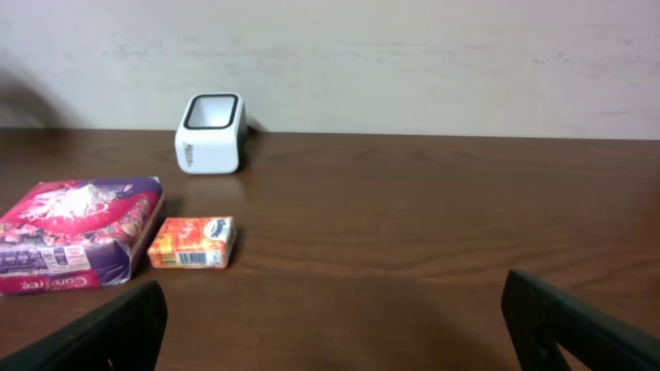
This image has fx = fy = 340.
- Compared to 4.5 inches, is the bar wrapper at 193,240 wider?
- nope
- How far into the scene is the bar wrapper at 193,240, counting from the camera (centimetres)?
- 31.5 centimetres
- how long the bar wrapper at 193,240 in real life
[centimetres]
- 7.3 centimetres
